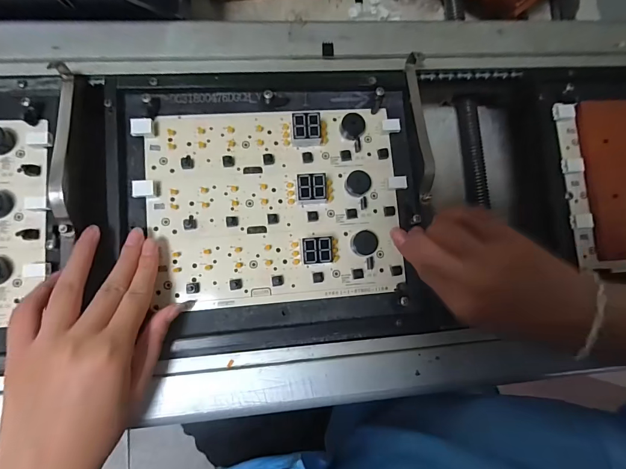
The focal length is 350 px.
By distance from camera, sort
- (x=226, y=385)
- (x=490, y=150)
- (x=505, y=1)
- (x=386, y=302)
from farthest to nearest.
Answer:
(x=490, y=150)
(x=505, y=1)
(x=386, y=302)
(x=226, y=385)

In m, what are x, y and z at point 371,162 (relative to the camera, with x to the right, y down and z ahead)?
(0.053, -0.066, 0.313)

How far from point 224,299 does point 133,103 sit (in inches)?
7.44

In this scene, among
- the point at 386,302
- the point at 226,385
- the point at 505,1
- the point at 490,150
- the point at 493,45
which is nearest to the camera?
the point at 226,385

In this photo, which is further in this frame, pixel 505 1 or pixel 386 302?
pixel 505 1

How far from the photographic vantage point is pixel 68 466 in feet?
0.66

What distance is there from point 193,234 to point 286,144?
11.2cm

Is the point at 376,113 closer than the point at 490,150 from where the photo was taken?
Yes

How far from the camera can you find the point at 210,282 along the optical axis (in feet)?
0.94

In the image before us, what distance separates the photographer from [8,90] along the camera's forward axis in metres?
0.28

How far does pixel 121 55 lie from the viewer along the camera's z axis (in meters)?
0.30

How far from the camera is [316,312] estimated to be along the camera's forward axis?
292 mm

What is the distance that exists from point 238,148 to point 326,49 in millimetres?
120

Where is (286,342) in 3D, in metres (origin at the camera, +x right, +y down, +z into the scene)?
(-0.022, 0.089, 0.284)

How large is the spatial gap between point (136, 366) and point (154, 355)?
0.01m

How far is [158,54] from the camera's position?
0.30 meters

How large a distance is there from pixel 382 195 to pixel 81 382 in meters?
0.26

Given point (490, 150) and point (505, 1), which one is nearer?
point (505, 1)

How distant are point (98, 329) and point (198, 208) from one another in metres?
0.12

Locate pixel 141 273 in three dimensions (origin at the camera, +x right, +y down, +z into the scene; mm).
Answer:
(-127, 29, 256)

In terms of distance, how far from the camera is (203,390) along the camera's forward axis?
26.8cm

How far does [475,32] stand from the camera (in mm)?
327

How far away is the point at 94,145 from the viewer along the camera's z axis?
30.0 centimetres
